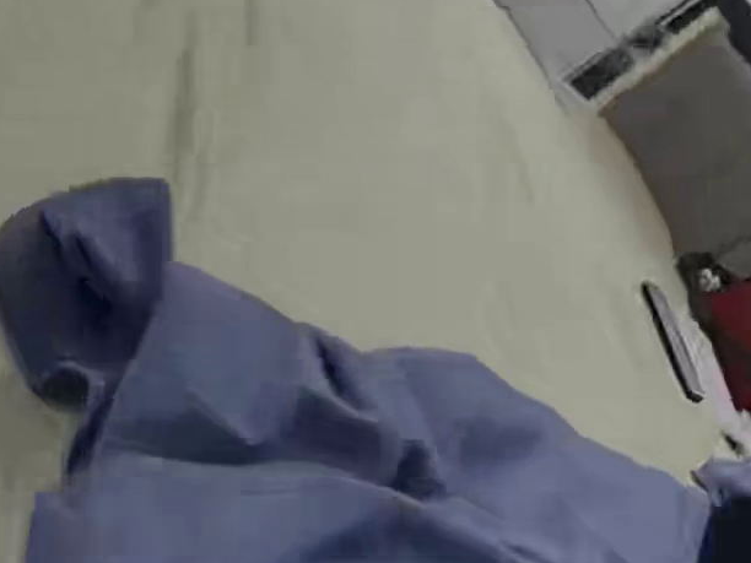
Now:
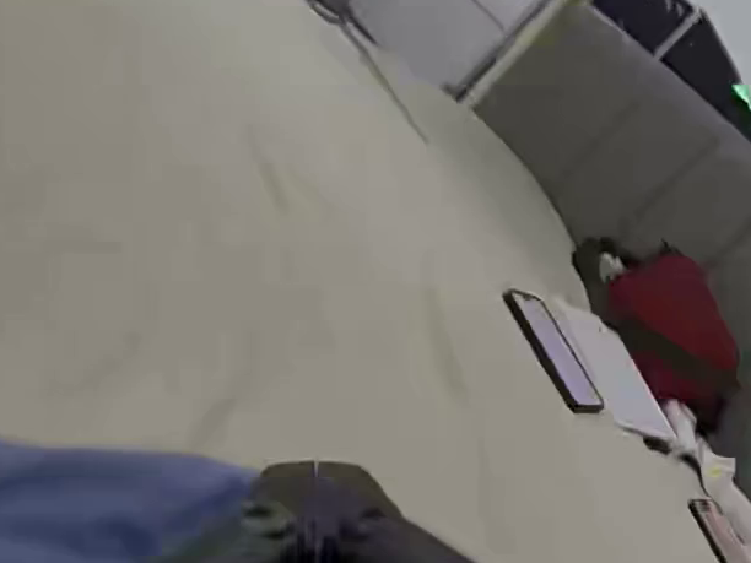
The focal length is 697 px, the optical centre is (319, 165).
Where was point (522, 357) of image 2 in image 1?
[654, 341]
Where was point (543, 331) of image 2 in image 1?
[667, 324]
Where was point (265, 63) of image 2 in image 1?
[476, 37]
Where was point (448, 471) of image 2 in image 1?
[632, 414]
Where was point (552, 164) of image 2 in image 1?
[667, 178]
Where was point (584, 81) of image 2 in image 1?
[709, 108]
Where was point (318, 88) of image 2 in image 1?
[510, 69]
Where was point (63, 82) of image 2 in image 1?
[377, 26]
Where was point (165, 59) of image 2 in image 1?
[424, 19]
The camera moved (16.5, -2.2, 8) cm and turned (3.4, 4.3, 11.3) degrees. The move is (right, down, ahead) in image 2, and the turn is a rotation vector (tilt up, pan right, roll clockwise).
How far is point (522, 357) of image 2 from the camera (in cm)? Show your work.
In image 1: (654, 341)
Lens distortion: too large to triangulate
Depth by eye ~ 67.4 cm
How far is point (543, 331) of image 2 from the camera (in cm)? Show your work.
In image 1: (667, 324)
Lens distortion: too large to triangulate
Depth by eye ~ 74.3 cm
